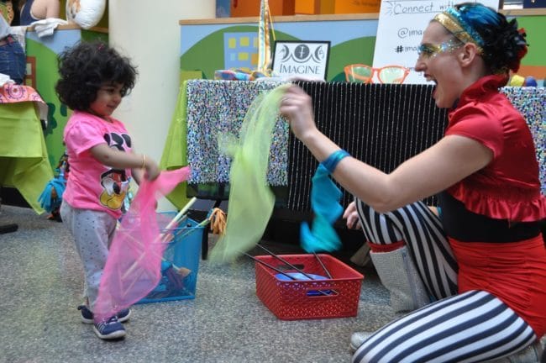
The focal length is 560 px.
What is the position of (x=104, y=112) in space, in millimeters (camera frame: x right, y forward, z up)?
(-559, 1852, 230)

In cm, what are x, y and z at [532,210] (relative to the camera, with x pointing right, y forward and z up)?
(56, 121, -6)

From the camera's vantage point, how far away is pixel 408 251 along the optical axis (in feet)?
4.84

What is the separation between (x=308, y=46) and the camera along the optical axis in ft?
9.77

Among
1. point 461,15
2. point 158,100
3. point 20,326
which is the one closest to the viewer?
point 461,15

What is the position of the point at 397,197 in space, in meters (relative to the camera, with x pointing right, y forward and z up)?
(0.25, 1.10, -0.03)

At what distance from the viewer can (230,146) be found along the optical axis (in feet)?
5.91

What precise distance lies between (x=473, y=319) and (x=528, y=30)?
72.4 inches

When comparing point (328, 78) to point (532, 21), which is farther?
point (328, 78)

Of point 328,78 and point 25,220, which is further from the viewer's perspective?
point 25,220

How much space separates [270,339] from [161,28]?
7.40 feet

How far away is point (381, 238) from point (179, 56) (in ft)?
7.68

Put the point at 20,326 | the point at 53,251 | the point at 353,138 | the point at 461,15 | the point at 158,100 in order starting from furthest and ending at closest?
the point at 158,100 → the point at 53,251 → the point at 353,138 → the point at 20,326 → the point at 461,15

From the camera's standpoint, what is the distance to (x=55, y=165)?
3949mm

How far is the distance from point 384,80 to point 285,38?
0.81m

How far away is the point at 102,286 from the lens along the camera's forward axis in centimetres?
166

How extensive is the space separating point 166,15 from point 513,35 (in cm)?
256

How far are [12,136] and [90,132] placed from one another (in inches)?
69.1

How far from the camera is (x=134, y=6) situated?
132 inches

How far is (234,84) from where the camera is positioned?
2398mm

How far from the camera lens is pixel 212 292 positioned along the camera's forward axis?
87.3 inches

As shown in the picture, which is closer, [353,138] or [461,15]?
[461,15]

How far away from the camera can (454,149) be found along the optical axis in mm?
1091
